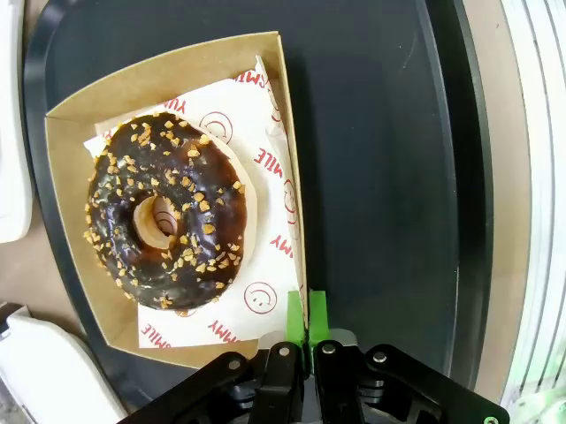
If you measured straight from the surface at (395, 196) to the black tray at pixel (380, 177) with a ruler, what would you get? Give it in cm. 1.1 centimeters
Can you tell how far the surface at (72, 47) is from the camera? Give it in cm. 15.9 centimeters
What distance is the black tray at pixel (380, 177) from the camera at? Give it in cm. 14.0 centimeters
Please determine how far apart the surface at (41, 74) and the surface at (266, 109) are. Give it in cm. 18.2 centimeters
